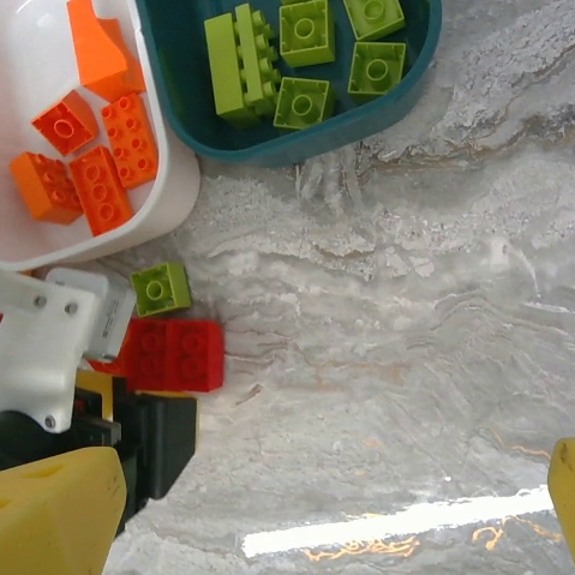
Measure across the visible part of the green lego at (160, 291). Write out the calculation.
Actual size ≈ 3.5 cm
Opposite edges: (155, 266), (165, 313)
Apparent size = √((165 - 155)² + (313 - 266)²) = 48 px
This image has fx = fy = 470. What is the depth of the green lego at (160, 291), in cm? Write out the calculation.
Depth = focal length · actual size / apparent size = 470 · 3.5 / 48 = 34.3 cm
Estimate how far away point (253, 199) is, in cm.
32.9
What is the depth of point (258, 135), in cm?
32.1
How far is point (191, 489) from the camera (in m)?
0.34
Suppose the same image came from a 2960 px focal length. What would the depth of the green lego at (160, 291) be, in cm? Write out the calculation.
Depth = focal length · actual size / apparent size = 2960 · 3.5 / 48 = 215.8 cm
